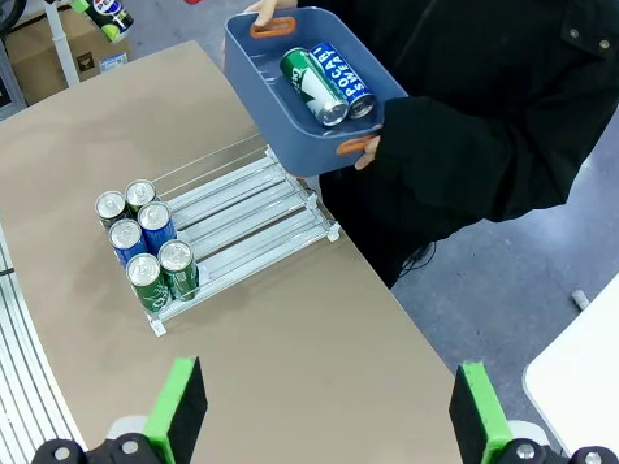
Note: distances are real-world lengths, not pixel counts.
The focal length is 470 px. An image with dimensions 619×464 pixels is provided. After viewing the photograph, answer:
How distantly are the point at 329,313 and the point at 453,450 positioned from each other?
323 millimetres

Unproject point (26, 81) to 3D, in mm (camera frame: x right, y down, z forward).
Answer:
(-1312, -704, 1820)

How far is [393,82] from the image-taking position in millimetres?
665

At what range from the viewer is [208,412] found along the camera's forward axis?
27.59 inches

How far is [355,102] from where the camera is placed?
679mm

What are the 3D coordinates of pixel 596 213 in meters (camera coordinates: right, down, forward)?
(1.522, -0.104, 2.167)

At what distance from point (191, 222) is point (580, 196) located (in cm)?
214.8

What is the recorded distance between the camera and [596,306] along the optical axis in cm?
88.6

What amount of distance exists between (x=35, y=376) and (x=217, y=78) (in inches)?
30.59

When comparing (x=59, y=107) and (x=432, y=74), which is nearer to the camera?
(x=432, y=74)

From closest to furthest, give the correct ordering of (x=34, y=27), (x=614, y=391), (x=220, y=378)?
(x=220, y=378) < (x=614, y=391) < (x=34, y=27)

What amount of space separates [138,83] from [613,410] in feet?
4.204

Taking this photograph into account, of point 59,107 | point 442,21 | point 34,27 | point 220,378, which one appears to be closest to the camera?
point 442,21

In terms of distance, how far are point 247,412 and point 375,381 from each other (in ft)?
0.718

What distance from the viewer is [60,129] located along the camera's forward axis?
939 mm

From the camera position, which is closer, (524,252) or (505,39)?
(505,39)

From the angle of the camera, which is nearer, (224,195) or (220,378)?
(220,378)

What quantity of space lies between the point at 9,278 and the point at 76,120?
0.386 metres

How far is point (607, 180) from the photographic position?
2311 millimetres

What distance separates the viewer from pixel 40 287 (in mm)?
763

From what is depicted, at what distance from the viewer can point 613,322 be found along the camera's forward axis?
0.869 m

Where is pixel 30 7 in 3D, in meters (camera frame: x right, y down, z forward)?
(-1.369, -1.107, 1.822)

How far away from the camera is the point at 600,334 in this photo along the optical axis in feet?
2.795
